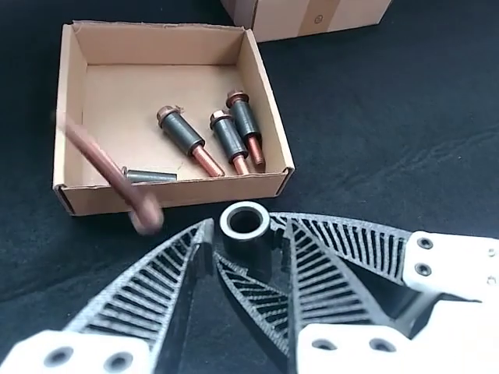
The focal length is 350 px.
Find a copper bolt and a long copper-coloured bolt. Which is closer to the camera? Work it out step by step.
Copper bolt: at (205, 160), depth ≈ 24.7 cm
Long copper-coloured bolt: at (238, 100), depth ≈ 27.3 cm
Compare the depths: 24.7 < 27.3
Closer to the camera: copper bolt
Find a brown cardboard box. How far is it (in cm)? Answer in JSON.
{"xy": [274, 19], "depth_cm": 32.1}
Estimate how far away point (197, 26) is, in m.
0.28
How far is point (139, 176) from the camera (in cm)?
23.2
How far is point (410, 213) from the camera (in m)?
0.26
